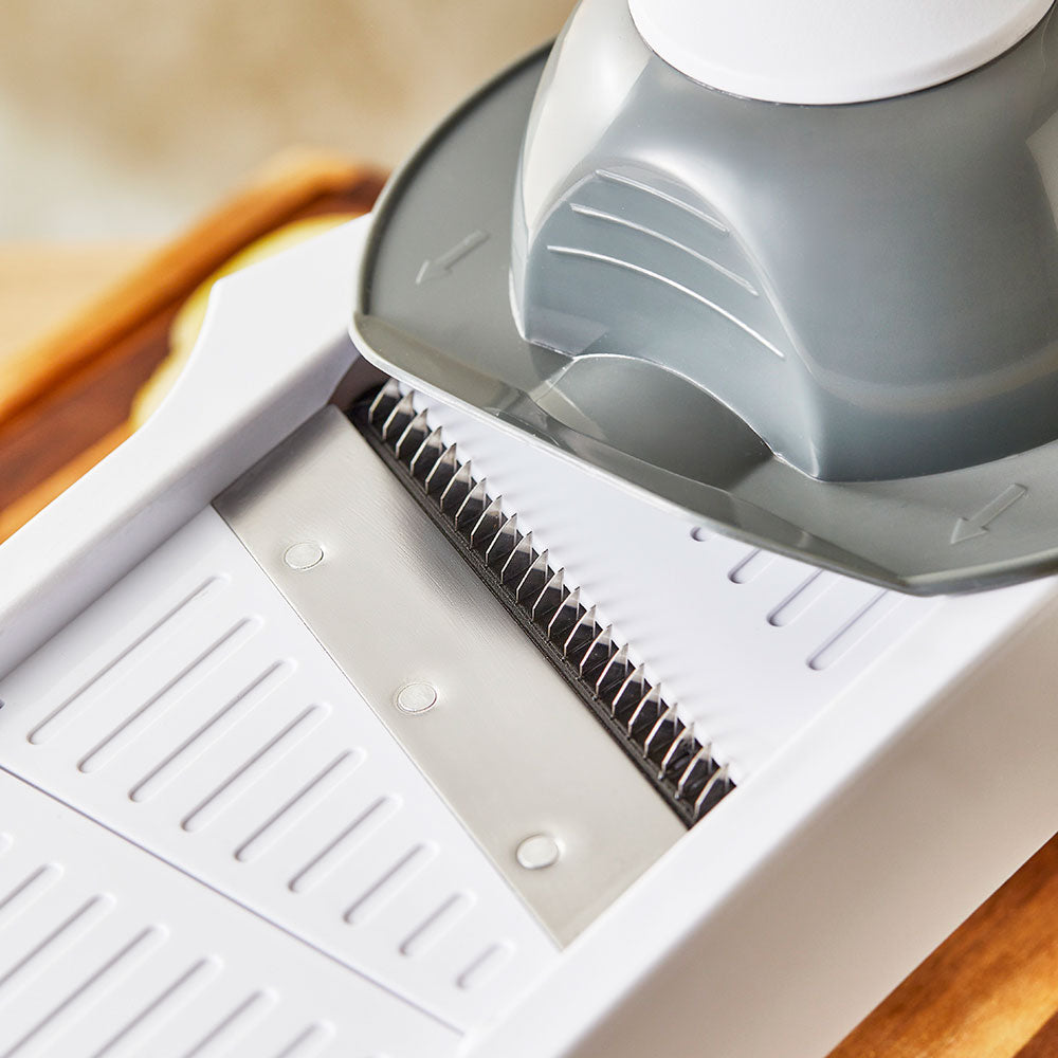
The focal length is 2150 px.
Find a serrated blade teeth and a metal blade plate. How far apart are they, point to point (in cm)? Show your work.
Serrated blade teeth: at (545, 604), depth: about 34.9 cm
Metal blade plate: at (449, 674), depth: about 34.5 cm
Difference across the image: about 1.9 cm
Depth difference = 34.9 - 34.5 = 0.4 cm
Total distance = sqrt(difference across the image^2 + depth difference^2) = sqrt(1.9^2 + 0.4^2) = 1.9 cm
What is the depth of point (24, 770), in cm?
35.0
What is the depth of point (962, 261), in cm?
30.8
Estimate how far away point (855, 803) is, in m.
0.309
